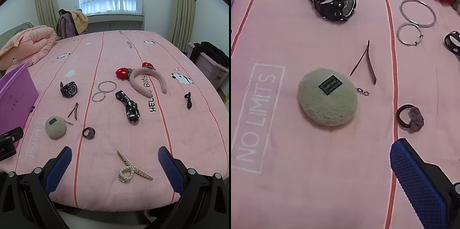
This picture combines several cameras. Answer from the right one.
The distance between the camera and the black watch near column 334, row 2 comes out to 327 millimetres.
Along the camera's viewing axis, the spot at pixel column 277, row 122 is 286 millimetres out.
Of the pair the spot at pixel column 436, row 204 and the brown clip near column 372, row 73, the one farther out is the brown clip near column 372, row 73.
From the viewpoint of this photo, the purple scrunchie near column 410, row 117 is 306 millimetres away.
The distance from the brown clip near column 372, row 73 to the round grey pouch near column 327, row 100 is 95 millimetres.
